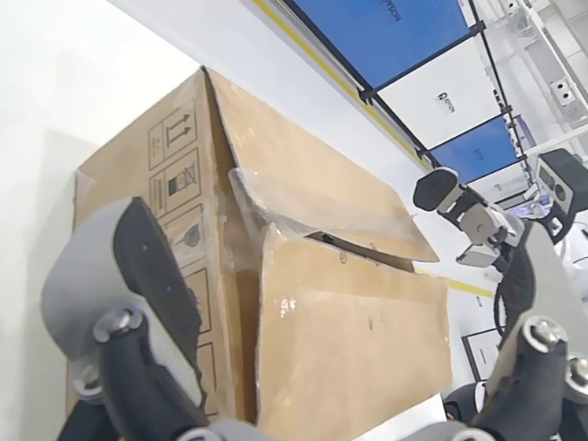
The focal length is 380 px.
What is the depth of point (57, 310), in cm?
7.6
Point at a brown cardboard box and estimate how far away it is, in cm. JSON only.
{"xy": [295, 250], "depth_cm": 21.5}
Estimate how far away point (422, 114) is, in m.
3.775
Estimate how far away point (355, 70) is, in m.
3.090
